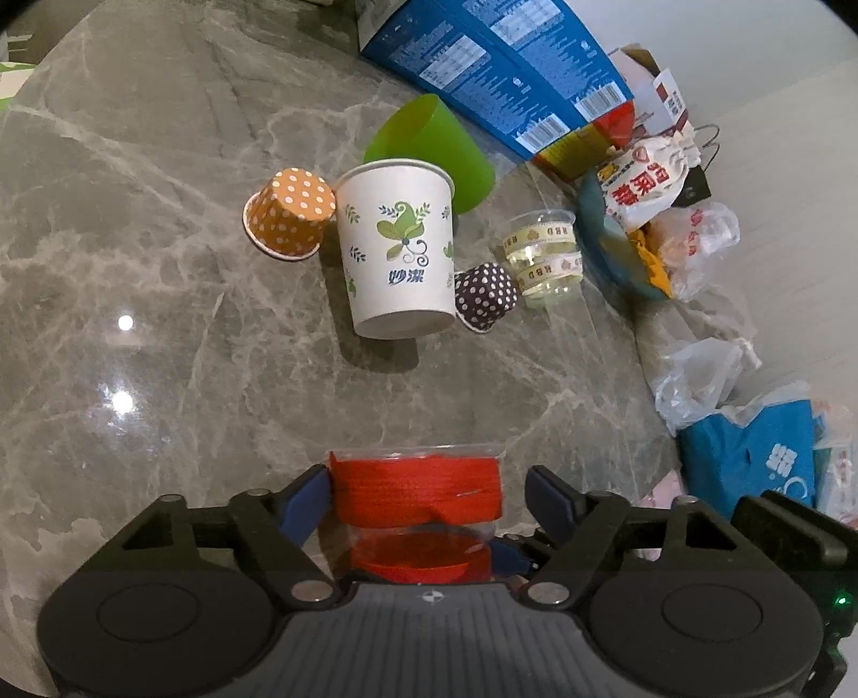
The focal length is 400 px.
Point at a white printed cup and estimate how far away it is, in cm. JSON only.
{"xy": [394, 222], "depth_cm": 17.8}
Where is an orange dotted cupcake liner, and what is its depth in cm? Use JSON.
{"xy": [287, 216], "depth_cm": 17.3}
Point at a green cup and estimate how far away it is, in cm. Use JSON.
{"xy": [424, 129], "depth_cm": 22.2}
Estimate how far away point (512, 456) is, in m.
0.271
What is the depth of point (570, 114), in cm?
44.0
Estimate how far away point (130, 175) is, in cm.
14.0
